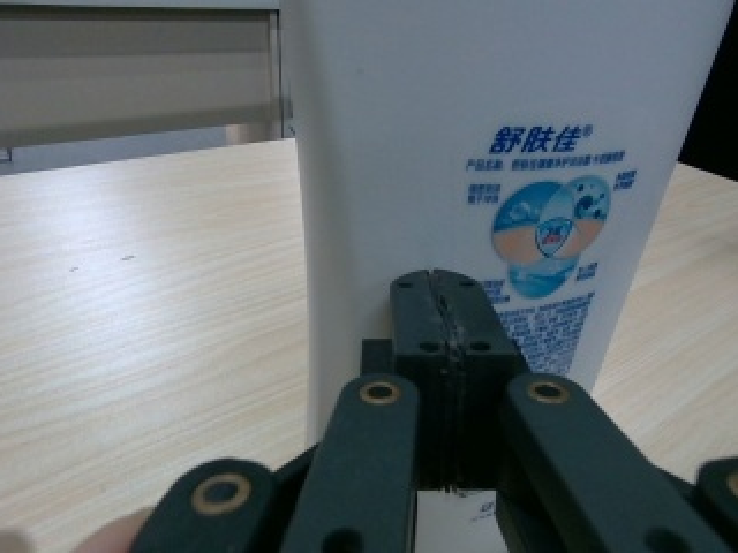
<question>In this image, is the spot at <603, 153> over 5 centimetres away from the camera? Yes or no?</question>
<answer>yes</answer>
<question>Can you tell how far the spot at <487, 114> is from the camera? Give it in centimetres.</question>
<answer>9.2 centimetres</answer>
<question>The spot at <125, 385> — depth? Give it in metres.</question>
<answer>0.249 metres</answer>
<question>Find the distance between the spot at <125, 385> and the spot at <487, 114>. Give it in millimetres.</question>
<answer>227 millimetres</answer>
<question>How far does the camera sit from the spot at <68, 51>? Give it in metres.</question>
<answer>1.417 metres</answer>
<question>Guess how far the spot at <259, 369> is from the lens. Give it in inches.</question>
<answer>10.4 inches</answer>
